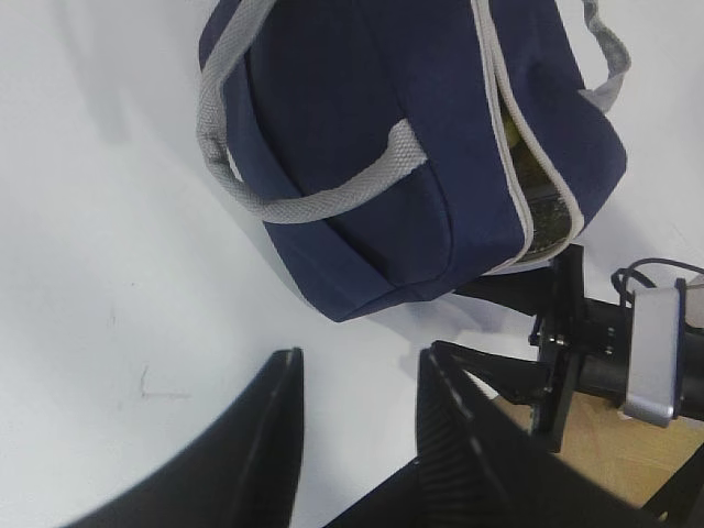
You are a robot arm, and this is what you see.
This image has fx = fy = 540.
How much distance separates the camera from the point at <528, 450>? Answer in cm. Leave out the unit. 7.8
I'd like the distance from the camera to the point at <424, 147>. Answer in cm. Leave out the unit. 22.3
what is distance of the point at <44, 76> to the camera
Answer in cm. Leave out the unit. 38.0
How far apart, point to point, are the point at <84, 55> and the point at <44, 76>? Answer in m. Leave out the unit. 0.031
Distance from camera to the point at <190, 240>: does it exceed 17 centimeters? yes
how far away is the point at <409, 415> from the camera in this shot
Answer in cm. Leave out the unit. 43.1
